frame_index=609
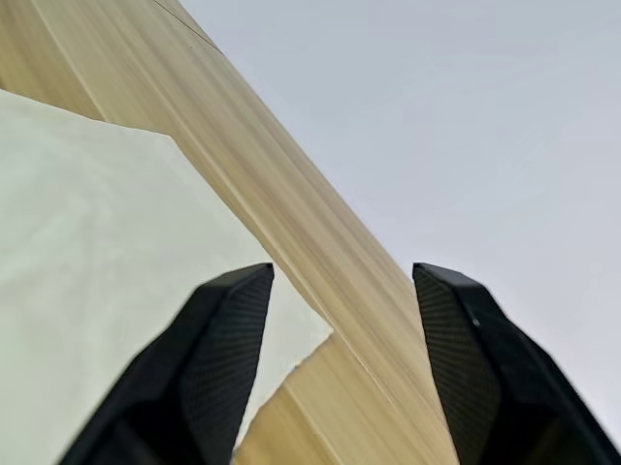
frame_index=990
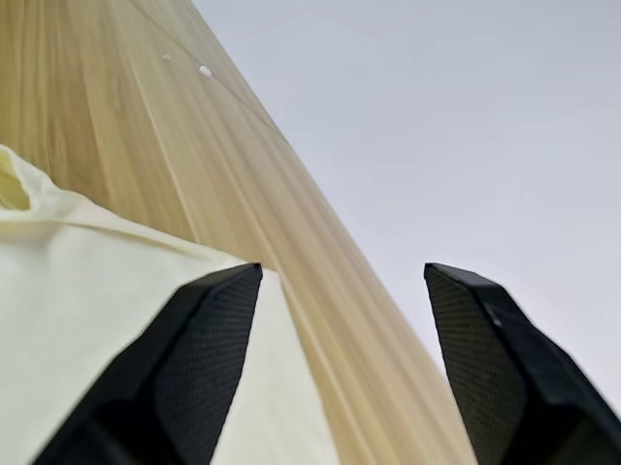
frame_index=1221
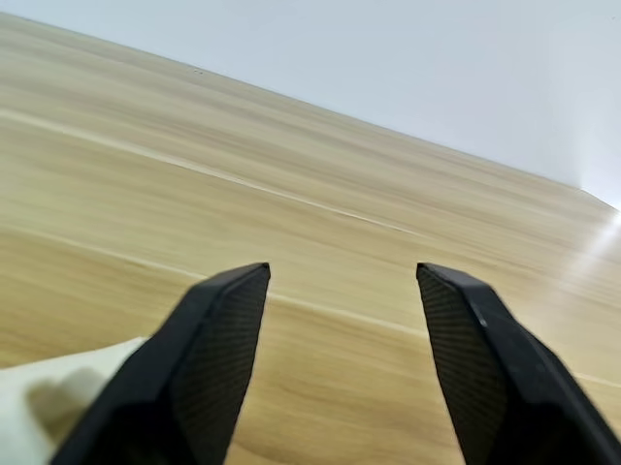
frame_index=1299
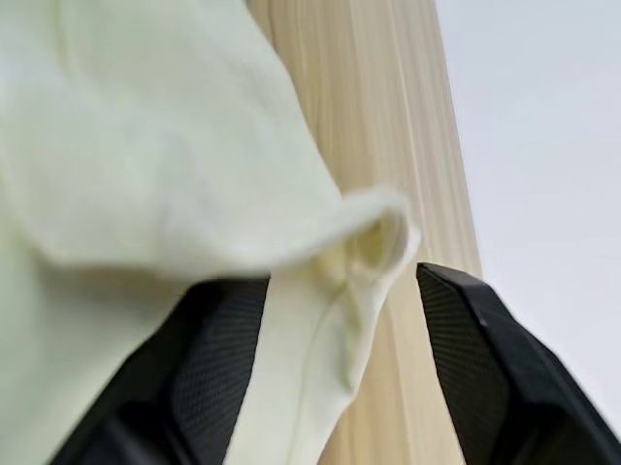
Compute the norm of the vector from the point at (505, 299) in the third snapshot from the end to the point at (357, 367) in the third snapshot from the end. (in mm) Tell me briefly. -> Around 342 mm.
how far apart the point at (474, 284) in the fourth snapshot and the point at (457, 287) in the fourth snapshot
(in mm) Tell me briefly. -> Roughly 5 mm in a straight line.
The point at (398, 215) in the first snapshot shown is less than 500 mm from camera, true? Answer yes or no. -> no
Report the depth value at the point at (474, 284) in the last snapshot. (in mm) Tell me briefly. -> It's 71 mm away.
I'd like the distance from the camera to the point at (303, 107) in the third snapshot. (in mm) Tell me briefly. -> Its depth is about 474 mm.
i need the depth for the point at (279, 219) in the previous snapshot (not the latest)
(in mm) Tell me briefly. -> Somewhere near 224 mm.
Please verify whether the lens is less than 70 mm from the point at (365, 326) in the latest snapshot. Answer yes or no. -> no
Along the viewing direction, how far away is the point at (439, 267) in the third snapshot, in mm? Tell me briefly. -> It's roughly 90 mm from the lens.
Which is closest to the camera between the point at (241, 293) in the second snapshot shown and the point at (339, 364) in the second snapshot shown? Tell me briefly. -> The point at (241, 293) in the second snapshot shown sits closer.
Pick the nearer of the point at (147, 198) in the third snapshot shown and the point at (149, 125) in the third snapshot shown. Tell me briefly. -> The point at (147, 198) in the third snapshot shown is nearer.
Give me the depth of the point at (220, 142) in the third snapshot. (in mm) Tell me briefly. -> Approximately 302 mm.
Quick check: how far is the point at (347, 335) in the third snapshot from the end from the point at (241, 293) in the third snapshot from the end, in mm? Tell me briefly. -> I'd say 343 mm.
